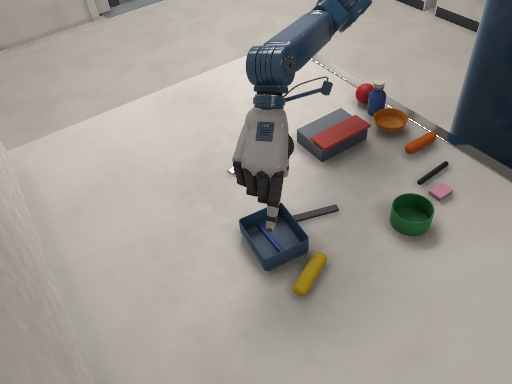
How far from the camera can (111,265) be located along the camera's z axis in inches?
42.21

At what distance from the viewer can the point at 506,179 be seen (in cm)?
115.6

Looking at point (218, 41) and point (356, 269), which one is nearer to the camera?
point (356, 269)

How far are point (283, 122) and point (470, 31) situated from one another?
3038 mm

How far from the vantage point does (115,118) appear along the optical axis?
1.508 m

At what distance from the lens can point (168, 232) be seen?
1.130 m

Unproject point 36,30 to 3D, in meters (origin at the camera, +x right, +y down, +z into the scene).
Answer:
(-1.872, -1.378, 3.789)

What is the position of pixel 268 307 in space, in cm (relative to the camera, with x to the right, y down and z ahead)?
(2.7, 24.9, 95.7)

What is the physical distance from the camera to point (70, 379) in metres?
0.634

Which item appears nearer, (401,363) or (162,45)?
(401,363)

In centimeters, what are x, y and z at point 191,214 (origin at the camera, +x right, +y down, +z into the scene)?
(-16.9, 5.9, 116.7)

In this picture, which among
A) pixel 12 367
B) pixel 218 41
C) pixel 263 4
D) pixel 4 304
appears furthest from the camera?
pixel 263 4

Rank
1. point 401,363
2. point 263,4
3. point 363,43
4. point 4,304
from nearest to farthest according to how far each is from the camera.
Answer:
point 4,304, point 401,363, point 363,43, point 263,4

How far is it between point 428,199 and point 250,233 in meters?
0.462

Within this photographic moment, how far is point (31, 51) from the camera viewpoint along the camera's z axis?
144.53 inches

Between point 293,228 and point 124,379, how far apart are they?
49.6cm

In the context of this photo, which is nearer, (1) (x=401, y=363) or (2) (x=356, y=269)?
(1) (x=401, y=363)

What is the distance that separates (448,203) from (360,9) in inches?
21.24

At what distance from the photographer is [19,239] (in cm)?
80.1

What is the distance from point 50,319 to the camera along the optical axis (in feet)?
2.328

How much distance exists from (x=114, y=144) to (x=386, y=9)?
302.7 cm

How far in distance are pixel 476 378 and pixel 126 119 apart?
4.044 ft

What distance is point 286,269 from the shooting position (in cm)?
102.1
